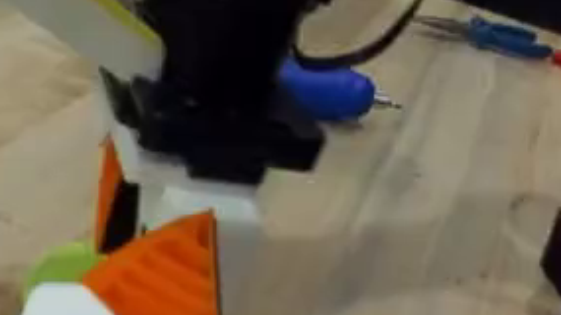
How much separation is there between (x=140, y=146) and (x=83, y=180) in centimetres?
23.4

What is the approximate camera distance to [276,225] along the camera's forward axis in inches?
18.35

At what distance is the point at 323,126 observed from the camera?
0.60 meters

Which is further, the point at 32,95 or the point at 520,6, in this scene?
the point at 520,6

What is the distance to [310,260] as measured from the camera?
0.45 metres

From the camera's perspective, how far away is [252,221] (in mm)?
244

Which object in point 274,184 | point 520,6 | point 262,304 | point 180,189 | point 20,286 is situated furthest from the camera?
point 520,6

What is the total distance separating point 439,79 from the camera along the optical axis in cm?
73.6

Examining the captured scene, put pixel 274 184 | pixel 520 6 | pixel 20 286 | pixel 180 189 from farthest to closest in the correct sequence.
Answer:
pixel 520 6
pixel 274 184
pixel 20 286
pixel 180 189

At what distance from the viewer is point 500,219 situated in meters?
0.54

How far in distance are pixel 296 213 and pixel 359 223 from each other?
4.4cm

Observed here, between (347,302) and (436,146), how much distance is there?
229 mm

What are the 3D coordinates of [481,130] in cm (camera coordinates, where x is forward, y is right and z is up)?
(65.5, 17.6, 2.3)

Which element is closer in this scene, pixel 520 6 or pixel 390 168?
pixel 390 168

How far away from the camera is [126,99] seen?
25.4 centimetres

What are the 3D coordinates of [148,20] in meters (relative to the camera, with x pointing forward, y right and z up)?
(0.248, -0.046, 0.047)

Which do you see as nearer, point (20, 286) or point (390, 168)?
point (20, 286)

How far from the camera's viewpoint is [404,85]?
702 mm

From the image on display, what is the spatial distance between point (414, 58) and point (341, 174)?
27.2 cm

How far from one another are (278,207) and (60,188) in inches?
5.69

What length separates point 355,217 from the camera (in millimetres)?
496

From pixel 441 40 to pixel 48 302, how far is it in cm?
76.2

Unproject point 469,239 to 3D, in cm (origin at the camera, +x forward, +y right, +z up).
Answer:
(50.5, 12.9, -5.7)
